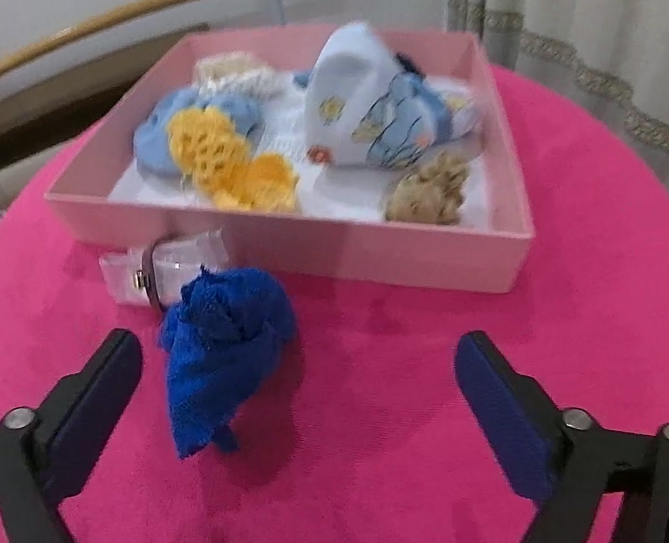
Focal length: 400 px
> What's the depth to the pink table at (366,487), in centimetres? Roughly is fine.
Somewhere near 16 centimetres.
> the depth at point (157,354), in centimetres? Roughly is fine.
Somewhere near 20 centimetres.
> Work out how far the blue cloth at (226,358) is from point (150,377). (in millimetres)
It comes to 74 millimetres.
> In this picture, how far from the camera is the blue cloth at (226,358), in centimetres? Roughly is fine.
Approximately 15 centimetres.
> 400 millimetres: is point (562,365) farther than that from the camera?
No
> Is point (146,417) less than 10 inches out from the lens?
Yes
